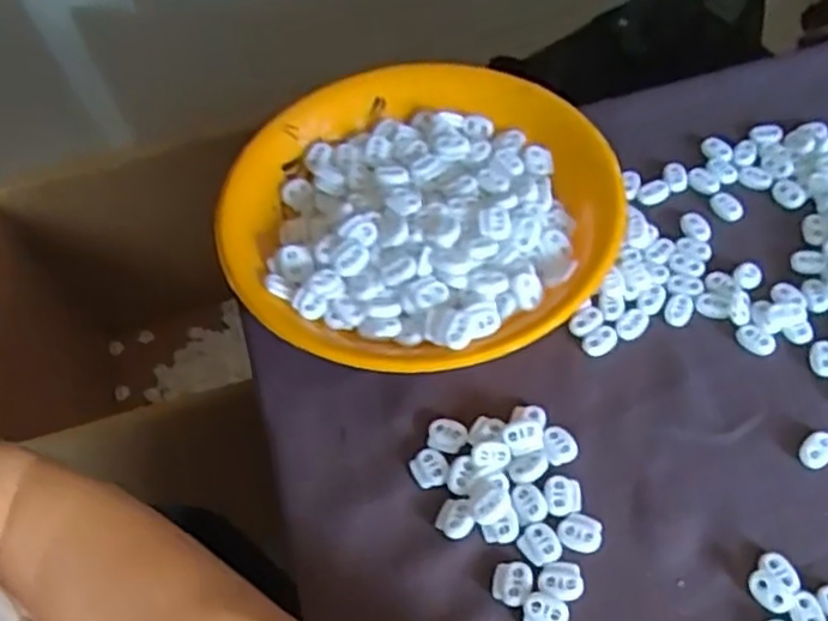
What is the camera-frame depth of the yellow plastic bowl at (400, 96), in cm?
48.0
